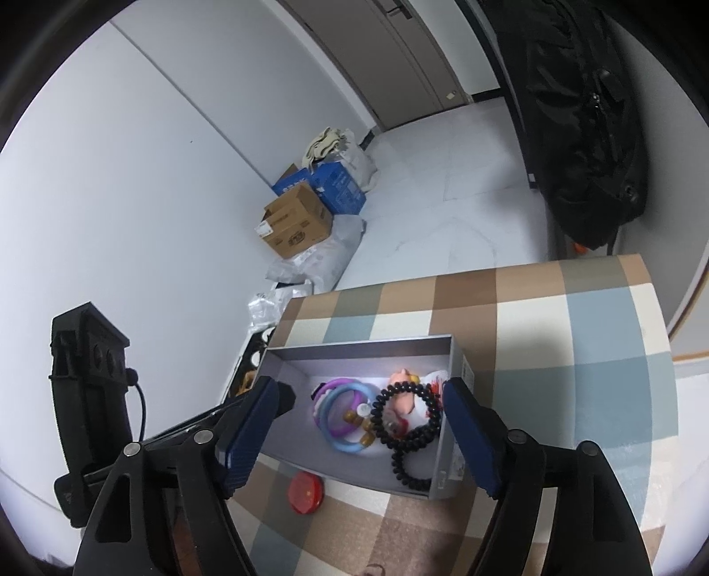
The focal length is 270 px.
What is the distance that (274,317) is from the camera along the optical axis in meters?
1.103

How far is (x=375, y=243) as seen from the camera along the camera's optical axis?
114.8 cm

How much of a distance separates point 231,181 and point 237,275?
0.449m

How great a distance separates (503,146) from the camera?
1082 millimetres

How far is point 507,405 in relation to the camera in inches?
6.64

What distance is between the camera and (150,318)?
2.544 feet

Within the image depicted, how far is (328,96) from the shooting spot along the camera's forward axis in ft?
5.518

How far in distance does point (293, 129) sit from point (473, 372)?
1.743 m

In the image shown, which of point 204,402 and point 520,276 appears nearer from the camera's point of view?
point 520,276

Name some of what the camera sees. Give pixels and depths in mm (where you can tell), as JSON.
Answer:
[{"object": "red badge", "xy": [305, 492], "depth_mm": 201}, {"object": "black bead bracelet", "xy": [405, 414]}]

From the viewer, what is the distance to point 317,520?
0.184 metres

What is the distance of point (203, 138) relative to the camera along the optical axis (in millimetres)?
916

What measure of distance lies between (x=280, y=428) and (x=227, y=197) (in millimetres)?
1137

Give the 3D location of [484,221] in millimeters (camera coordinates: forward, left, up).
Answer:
(881, -442, 310)

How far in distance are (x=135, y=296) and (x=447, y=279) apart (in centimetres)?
101.0

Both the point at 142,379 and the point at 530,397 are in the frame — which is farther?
the point at 142,379

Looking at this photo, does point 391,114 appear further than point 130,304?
Yes

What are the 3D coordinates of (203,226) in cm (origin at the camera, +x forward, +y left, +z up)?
(96.1, 65.6, 33.9)
